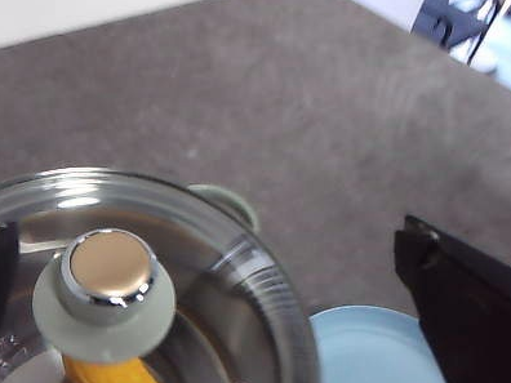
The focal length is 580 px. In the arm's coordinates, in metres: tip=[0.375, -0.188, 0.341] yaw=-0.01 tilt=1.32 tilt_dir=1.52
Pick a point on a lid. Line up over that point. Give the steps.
Lid: at (235, 360)
Where the gripper would land: below the image
Error right in the image ≈ 0.060 m
Error up in the image ≈ 0.137 m
Image right, in the arm's axes = (cos(yaw), sin(yaw)) = (cos(-0.01), sin(-0.01)) = (1.000, -0.010)
Image up, in the arm's axes = (-sin(yaw), cos(yaw)) = (0.010, 1.000)
Move = error right × image right + error up × image up = 0.060 × (1.000, -0.010) + 0.137 × (0.010, 1.000) = (0.061, 0.136) m
Target = tip + move = (0.375, -0.188) + (0.061, 0.136) = (0.436, -0.052) m
Length of the move = √(0.061² + 0.136²) = 0.149 m
Lined up already (within 0.02 m)? 0.149 ≥ 0.02, so no
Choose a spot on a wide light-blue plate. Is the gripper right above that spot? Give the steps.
Wide light-blue plate: at (382, 382)
Where the gripper would land: below the image
Error right in the image ≈ 0.192 m
Error up in the image ≈ 0.170 m
Image right, in the arm's axes = (cos(yaw), sin(yaw)) = (cos(-0.01), sin(-0.01)) = (1.000, -0.010)
Image up, in the arm's axes = (-sin(yaw), cos(yaw)) = (0.010, 1.000)
Move = error right × image right + error up × image up = 0.192 × (1.000, -0.010) + 0.170 × (0.010, 1.000) = (0.194, 0.168) m
Target = tip + move = (0.375, -0.188) + (0.194, 0.168) = (0.569, -0.020) m
Length of the move = √(0.194² + 0.168²) = 0.257 m
Lined up (within 0.02 m)? 0.257 ≥ 0.02, so no
